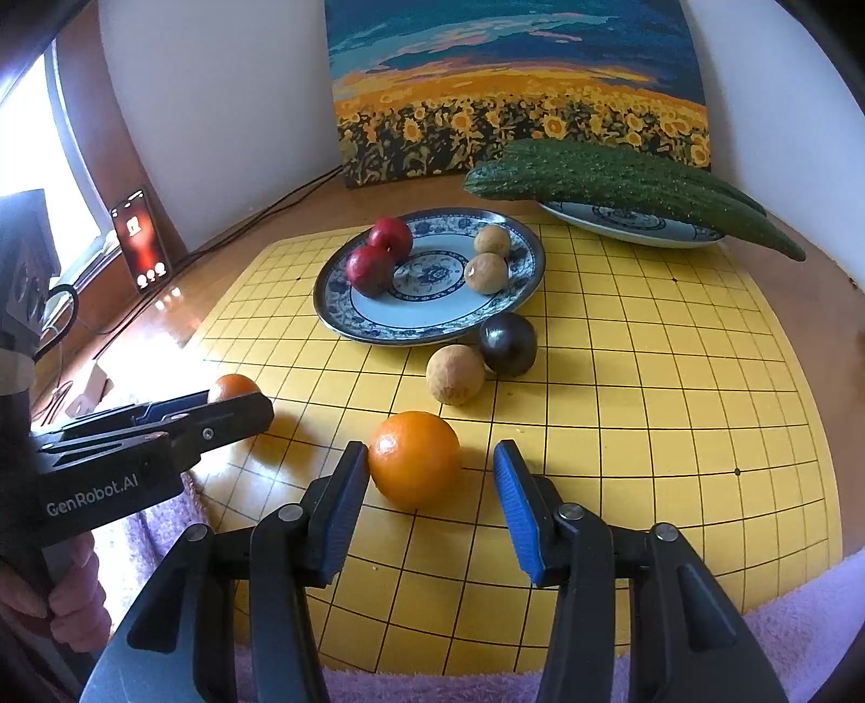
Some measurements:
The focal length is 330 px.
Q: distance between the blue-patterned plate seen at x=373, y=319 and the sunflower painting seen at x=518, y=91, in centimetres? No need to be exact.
Roughly 34cm in a straight line.
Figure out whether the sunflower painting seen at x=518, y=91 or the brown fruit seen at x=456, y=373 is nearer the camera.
I'd say the brown fruit.
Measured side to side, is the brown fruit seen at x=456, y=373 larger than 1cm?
Yes
